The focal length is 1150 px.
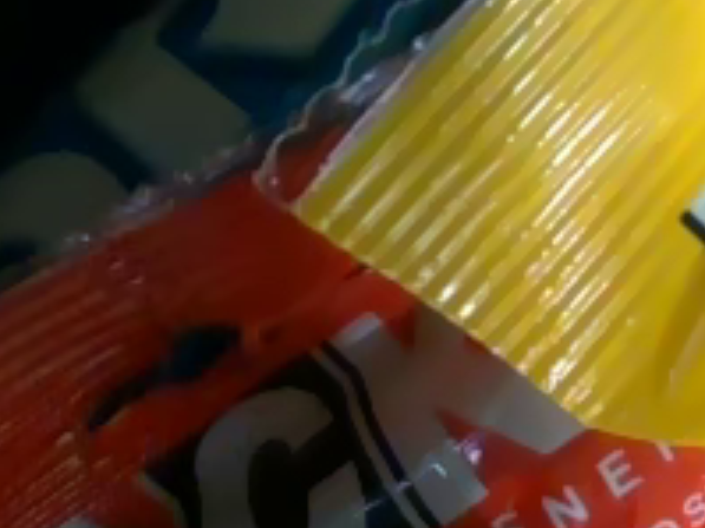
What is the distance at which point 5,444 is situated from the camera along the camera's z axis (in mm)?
82

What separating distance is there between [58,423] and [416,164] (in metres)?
0.034

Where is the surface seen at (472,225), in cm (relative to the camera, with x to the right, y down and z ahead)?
(0.7, -0.2, 6.4)

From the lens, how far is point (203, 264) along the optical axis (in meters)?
0.075

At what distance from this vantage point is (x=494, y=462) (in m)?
0.080

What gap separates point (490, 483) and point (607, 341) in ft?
0.058

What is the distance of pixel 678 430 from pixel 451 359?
18 millimetres

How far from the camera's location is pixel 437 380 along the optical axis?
0.081 metres

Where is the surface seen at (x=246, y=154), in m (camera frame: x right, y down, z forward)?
(-0.006, -0.006, 0.069)

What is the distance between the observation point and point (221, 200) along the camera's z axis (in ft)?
0.233

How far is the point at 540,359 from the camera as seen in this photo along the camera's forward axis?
67 millimetres

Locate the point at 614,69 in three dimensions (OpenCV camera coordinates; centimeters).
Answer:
(1.5, -1.1, 6.3)

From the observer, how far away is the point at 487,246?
2.54 inches

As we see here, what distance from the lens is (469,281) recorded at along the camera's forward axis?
65 millimetres

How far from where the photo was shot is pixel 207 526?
0.281 feet
